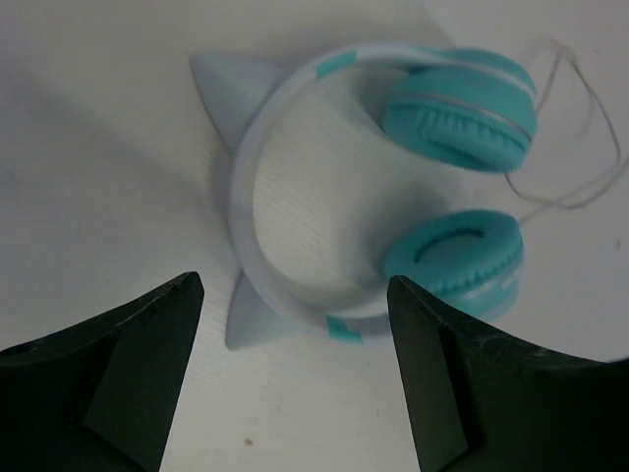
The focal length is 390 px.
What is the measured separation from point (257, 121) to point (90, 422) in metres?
0.178

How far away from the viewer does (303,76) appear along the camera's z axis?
0.676 feet

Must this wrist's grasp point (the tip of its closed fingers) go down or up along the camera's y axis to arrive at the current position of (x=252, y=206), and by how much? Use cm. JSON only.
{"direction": "up", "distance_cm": 3.7}

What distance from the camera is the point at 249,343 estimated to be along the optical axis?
250mm

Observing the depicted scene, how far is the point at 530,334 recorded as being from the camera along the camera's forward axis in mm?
370

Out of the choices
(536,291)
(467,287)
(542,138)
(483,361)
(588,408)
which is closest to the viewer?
(588,408)

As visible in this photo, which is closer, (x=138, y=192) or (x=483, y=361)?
(x=483, y=361)

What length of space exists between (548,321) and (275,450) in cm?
29.0

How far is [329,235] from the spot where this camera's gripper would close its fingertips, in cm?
11.1

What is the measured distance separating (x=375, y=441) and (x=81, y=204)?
0.280 meters

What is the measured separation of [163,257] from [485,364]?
187mm

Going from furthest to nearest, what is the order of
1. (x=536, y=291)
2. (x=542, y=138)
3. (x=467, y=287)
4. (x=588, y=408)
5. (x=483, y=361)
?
(x=536, y=291), (x=542, y=138), (x=467, y=287), (x=483, y=361), (x=588, y=408)

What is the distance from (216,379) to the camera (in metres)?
0.246

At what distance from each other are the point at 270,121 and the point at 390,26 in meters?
0.101

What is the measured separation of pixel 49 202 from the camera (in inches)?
7.44

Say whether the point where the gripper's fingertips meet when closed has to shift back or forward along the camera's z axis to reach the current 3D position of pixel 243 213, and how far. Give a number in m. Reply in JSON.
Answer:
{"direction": "forward", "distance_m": 0.080}

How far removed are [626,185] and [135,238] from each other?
17.70 inches

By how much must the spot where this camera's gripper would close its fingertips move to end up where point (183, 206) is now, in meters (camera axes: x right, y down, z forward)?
(-0.064, -0.036, 0.066)

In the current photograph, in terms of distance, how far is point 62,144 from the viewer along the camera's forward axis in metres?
0.186

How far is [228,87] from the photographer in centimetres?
21.1

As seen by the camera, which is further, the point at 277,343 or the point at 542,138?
the point at 542,138

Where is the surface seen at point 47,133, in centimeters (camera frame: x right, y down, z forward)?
(-12.4, -5.1, 18.3)

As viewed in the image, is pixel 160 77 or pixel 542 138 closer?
pixel 160 77

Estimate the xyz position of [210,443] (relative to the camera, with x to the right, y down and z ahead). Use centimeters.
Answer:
(-6.4, 13.6, 25.5)

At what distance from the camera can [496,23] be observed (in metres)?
0.274

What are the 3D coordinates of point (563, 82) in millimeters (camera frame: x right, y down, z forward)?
(211, -130, 314)

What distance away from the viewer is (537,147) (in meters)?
0.318
